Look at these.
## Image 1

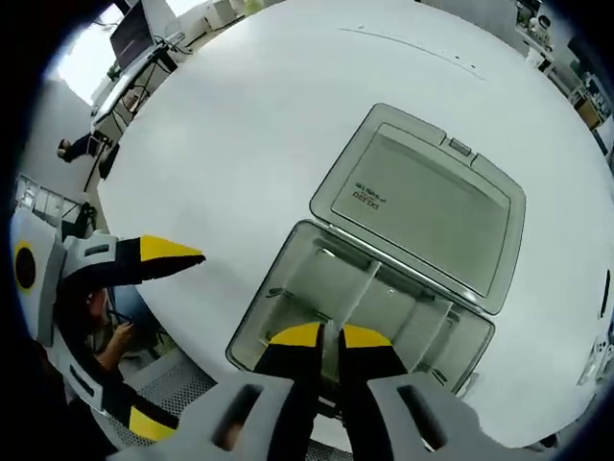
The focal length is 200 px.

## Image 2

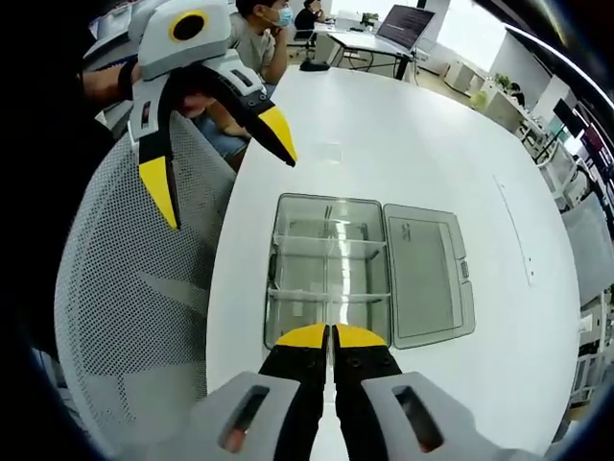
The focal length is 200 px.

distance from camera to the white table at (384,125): 38.1 cm
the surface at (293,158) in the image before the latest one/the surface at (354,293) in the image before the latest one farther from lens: the surface at (293,158) in the image before the latest one
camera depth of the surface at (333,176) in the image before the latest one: 13.7 cm
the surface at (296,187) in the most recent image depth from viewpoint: 28.2 cm
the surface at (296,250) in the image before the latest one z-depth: 13.6 cm
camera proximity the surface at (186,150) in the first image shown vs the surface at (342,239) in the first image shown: the surface at (342,239) in the first image shown
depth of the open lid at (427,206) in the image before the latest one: 14.0 cm
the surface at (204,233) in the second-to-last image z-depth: 18.6 cm
